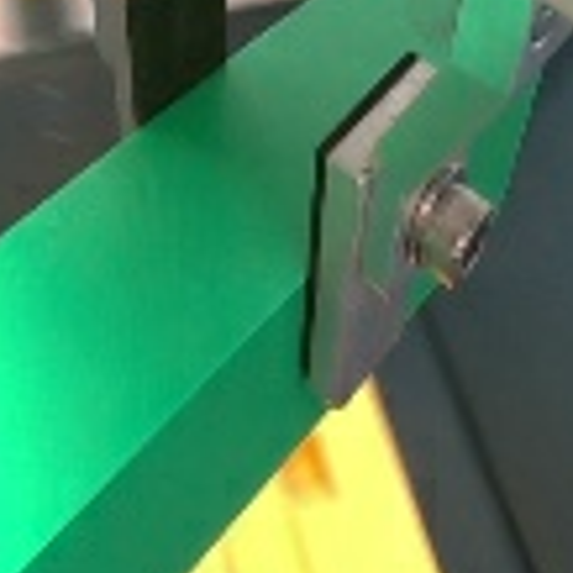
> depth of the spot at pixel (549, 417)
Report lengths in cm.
46.4 centimetres
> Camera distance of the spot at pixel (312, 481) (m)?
0.421 metres
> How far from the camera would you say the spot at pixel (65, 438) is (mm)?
108 millimetres
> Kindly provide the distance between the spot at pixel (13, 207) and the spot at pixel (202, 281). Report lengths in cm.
35.8 centimetres
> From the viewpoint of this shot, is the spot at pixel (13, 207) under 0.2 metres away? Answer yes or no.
no
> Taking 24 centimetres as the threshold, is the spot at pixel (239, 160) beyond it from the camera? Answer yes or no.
no
